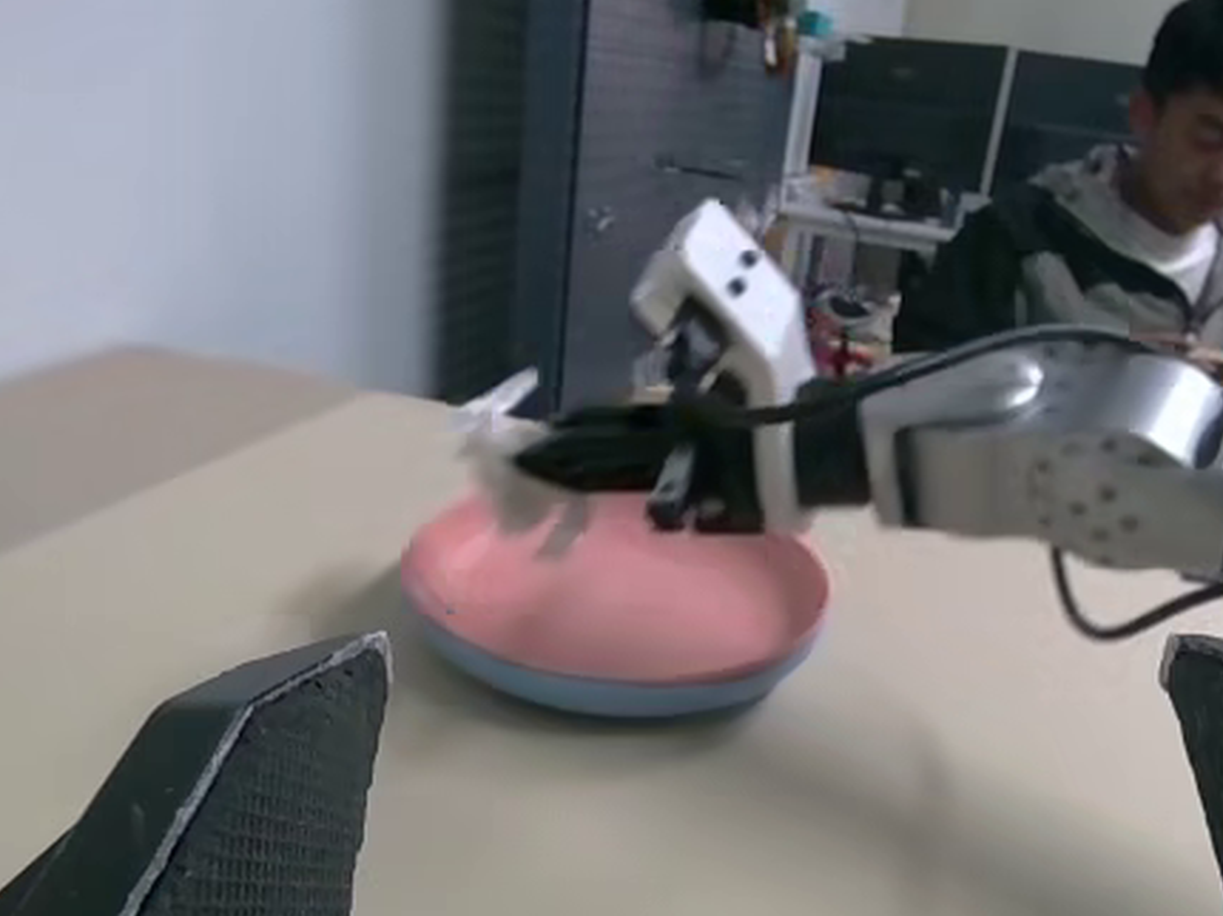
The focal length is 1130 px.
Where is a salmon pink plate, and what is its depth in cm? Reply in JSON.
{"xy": [638, 618], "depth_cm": 51.4}
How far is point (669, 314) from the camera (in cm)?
41.3
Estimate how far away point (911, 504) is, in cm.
38.4
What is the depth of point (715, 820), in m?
0.391
